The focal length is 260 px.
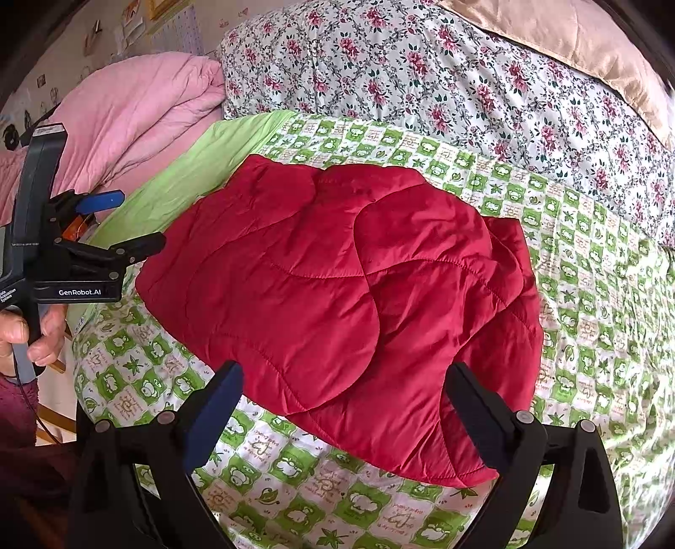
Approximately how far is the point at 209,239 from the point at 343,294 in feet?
0.58

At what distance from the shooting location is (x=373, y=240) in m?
0.24

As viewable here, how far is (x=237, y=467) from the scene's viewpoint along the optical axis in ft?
0.71

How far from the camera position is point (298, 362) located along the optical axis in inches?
7.65

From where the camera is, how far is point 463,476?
0.463 feet

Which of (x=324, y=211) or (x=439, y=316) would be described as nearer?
(x=439, y=316)

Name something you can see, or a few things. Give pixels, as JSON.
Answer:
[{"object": "tan pillow", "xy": [570, 38]}]

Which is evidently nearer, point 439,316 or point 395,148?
point 439,316

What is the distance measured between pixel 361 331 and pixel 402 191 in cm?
18.2

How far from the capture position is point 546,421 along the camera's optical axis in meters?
0.18

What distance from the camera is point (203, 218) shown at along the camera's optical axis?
11.80 inches

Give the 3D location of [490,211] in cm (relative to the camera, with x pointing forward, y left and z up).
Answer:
(39.5, -26.6, 13.8)

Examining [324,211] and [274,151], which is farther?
[274,151]

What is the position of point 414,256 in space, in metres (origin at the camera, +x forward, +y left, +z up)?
(0.236, -0.069, 0.030)

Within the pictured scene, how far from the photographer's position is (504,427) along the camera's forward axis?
0.202 ft

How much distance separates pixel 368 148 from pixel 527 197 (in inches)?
13.36

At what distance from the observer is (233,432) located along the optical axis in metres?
0.24

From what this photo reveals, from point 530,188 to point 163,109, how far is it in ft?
2.89
